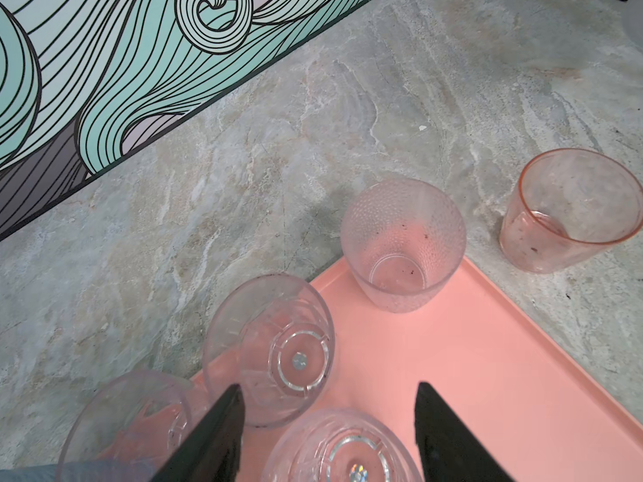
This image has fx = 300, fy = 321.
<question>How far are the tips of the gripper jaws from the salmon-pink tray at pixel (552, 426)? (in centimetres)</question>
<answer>21.1</answer>
